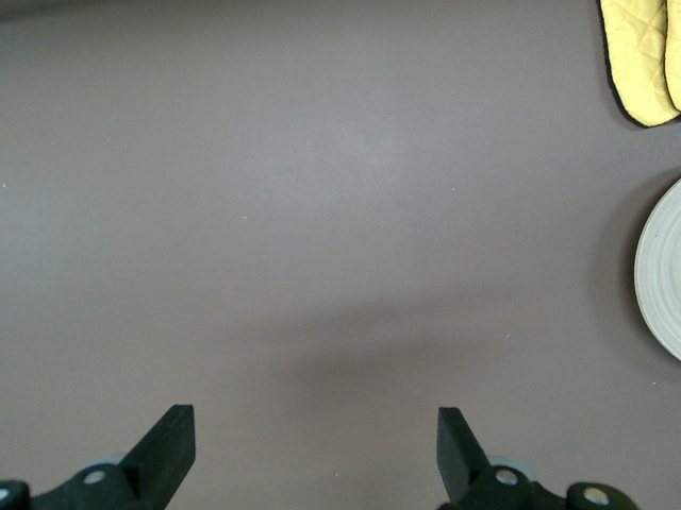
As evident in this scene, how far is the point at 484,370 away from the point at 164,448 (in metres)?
0.508

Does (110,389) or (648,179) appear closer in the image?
(648,179)

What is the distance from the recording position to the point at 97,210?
556 millimetres

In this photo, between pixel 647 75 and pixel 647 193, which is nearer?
pixel 647 75

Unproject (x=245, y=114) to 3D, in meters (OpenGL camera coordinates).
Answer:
(-0.129, 0.190, -0.537)

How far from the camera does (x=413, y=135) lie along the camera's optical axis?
533mm

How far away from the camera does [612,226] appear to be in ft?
1.762

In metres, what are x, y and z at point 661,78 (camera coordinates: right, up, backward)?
(0.387, 0.222, -0.499)

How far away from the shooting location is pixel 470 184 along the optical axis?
0.537 metres

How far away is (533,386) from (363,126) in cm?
41.8

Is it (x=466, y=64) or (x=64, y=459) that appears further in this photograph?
(x=64, y=459)

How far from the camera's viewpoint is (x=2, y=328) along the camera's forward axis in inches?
22.69

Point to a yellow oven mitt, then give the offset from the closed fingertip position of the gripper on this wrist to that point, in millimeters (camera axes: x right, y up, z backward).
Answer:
(638, 60), offset (370, 306, -335)

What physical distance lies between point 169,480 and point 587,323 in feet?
1.868

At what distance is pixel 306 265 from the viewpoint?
1.815 ft

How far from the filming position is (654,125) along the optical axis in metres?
0.522

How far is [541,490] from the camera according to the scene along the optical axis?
4.19 inches

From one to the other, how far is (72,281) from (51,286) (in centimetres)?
3.2
